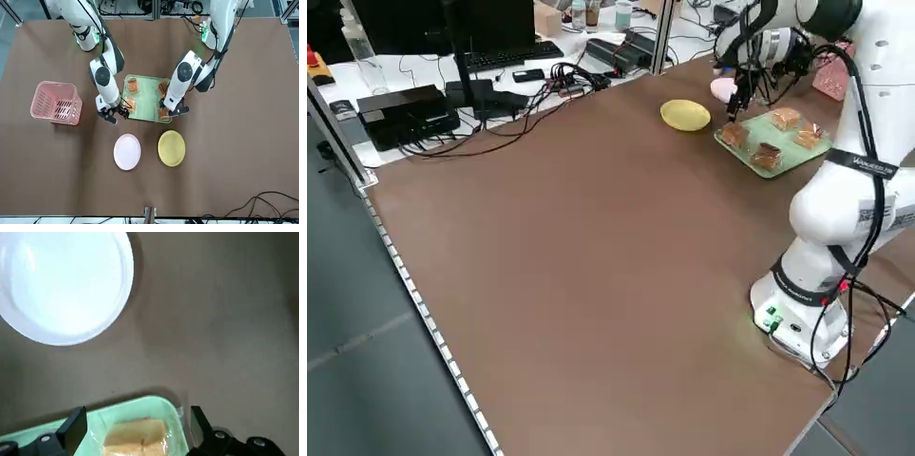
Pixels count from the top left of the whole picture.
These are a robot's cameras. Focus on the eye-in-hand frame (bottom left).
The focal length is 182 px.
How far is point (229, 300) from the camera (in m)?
0.226
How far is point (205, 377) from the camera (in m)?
0.236
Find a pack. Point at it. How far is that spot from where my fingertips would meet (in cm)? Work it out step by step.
Where the fingertips would meet: pixel (140, 408), depth ≈ 15.6 cm
Pack: pixel (135, 437), depth ≈ 21.8 cm
Ahead = object depth - fingertip depth = 21.8 - 15.6 = 6.2 cm
Right of the fingertips ≈ -0.9 cm
Down from the fingertips ≈ 5.7 cm
Straight-line distance = √(ahead² + right² + down²) = √(6.2² + (-0.9)² + 5.7²) = 8.5 cm
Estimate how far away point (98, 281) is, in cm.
22.3
